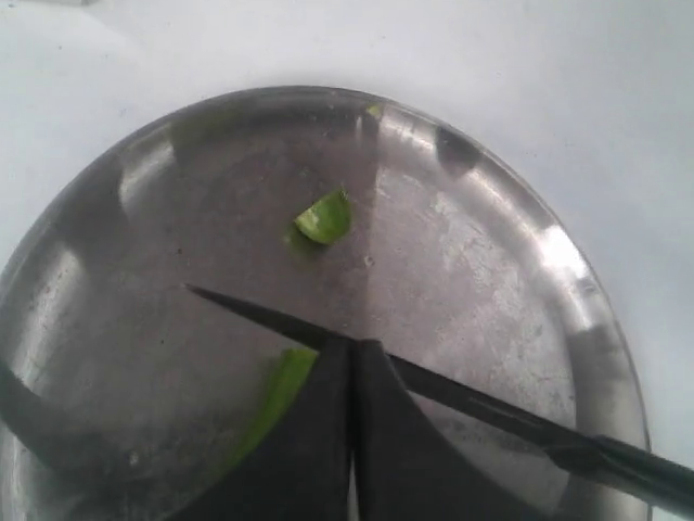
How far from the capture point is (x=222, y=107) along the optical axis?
0.216 metres

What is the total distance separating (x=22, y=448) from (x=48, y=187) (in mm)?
86

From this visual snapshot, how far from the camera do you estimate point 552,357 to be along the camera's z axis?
25.0 centimetres

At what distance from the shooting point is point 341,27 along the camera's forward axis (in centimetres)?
27.6

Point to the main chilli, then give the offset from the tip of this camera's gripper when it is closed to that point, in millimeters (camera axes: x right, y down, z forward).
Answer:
(284, 389), offset (-23, 22, 68)

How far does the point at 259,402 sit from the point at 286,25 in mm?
177

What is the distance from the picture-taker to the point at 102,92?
21.1 cm

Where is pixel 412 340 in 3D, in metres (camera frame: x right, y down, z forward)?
(0.028, 0.043, 0.224)

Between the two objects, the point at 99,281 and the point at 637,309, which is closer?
the point at 99,281

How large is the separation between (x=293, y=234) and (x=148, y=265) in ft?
0.189

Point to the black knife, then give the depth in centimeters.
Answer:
(466, 399), 22.3 centimeters

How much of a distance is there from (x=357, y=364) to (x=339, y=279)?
120mm

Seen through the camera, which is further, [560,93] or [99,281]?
[560,93]

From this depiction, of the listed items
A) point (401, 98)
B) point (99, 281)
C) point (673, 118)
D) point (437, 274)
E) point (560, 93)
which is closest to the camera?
point (99, 281)

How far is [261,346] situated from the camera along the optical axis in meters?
0.197

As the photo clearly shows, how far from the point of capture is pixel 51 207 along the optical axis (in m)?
0.175

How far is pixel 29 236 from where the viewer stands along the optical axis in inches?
6.66

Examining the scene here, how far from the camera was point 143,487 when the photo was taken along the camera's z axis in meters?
0.166

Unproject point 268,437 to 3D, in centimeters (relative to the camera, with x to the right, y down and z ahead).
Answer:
(-1.1, 2.9, 7.8)
